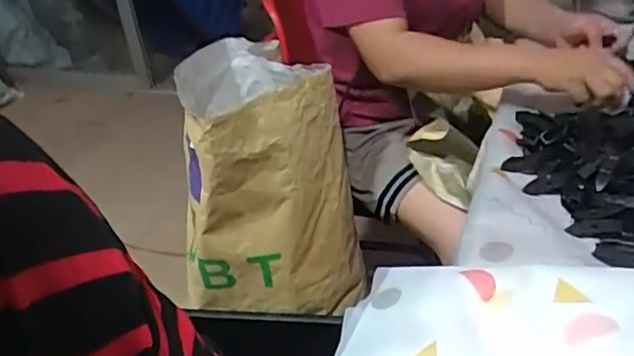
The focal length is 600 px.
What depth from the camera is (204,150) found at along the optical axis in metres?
0.787

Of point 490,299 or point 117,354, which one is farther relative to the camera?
point 490,299

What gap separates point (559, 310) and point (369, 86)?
57.1 cm

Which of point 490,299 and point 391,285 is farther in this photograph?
point 391,285

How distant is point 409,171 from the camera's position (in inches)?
36.17

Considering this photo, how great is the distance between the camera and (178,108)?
7.675 feet

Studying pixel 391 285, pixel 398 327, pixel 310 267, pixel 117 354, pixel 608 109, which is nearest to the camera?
pixel 117 354

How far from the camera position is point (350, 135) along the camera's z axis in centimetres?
100.8

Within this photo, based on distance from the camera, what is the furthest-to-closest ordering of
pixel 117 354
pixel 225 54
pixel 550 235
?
pixel 225 54, pixel 550 235, pixel 117 354

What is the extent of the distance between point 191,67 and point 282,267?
1.222ft

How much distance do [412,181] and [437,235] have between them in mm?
89

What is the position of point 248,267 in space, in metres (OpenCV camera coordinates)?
(-0.105, 0.137, 0.923)

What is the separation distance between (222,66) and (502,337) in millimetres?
777

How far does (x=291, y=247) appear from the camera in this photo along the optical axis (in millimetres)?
887

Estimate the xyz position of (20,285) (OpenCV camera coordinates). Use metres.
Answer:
(-0.098, 0.036, 0.199)

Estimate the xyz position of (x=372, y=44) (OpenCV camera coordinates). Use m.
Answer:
(0.076, -0.181, 0.818)

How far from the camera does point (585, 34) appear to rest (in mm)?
820

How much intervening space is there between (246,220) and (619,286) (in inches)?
20.49

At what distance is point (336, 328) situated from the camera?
0.909 metres

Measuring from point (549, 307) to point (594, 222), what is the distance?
16.6cm

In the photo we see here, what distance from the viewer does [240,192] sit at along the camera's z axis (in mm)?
856

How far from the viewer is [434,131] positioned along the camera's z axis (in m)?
0.906

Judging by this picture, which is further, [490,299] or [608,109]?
[608,109]
